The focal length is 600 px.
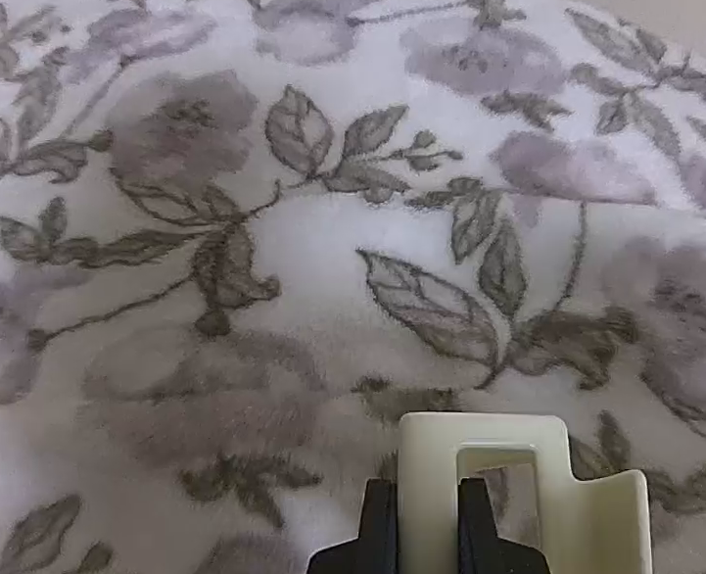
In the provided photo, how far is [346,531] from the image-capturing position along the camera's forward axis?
0.155 meters

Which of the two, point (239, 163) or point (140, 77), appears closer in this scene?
point (239, 163)

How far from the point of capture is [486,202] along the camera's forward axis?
20.8cm

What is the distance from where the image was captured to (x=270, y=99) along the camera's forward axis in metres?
0.241

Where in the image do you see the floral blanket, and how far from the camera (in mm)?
(127,259), 198 mm

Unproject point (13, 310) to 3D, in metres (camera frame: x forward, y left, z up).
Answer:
(0.187, 0.119, -0.006)

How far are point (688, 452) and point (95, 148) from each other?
0.247 m

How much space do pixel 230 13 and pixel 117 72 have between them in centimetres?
6.4

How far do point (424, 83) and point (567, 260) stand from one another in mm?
104

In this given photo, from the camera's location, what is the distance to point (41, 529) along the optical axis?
0.490 ft

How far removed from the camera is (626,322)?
189 millimetres

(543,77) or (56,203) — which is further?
(543,77)

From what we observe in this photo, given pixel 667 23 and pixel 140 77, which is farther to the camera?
pixel 667 23

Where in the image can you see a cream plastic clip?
(519, 503)

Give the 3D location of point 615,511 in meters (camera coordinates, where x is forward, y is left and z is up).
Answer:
(0.110, -0.054, -0.046)

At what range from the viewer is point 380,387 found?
0.176m

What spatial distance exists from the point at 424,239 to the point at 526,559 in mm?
129

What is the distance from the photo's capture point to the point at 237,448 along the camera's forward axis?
163mm

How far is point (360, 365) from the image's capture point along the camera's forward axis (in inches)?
7.07
